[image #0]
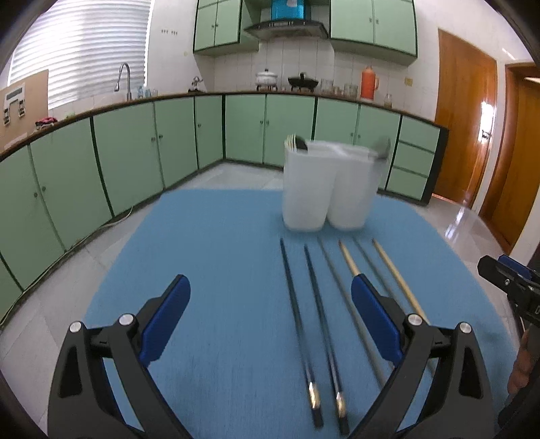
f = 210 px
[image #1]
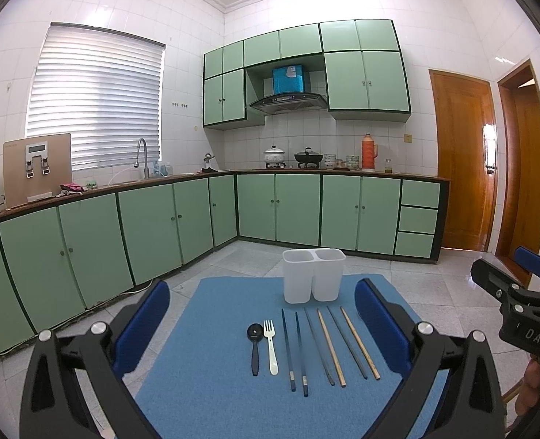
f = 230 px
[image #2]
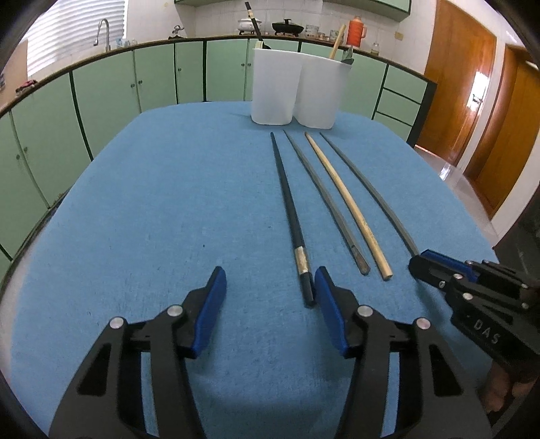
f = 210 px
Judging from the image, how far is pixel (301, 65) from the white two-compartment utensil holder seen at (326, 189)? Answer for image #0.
roughly 228.8 centimeters
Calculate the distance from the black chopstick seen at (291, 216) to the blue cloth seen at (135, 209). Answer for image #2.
roughly 13.8 centimeters
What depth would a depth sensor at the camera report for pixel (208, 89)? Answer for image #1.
roughly 239.5 centimeters
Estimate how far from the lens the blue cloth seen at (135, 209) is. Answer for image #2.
roughly 15.9 centimeters
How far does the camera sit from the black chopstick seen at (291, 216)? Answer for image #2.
roughly 16.4 centimeters
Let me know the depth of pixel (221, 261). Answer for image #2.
roughly 13.5 centimeters
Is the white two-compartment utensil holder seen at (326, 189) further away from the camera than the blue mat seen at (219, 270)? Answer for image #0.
yes
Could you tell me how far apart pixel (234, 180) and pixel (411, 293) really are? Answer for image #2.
roughly 18.5 centimeters
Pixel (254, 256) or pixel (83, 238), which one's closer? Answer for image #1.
pixel (83, 238)
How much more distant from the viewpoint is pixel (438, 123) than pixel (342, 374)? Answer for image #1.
roughly 146.0 centimeters
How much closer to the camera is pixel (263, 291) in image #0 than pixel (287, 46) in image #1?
163.7 centimeters
